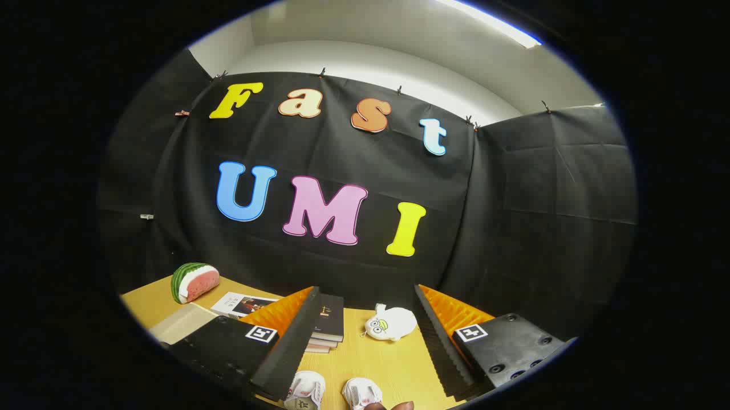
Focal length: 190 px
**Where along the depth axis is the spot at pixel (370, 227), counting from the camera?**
890 mm

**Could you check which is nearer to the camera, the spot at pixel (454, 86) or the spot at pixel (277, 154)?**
the spot at pixel (277, 154)

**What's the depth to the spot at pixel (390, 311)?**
577 mm

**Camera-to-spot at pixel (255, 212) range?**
755 mm

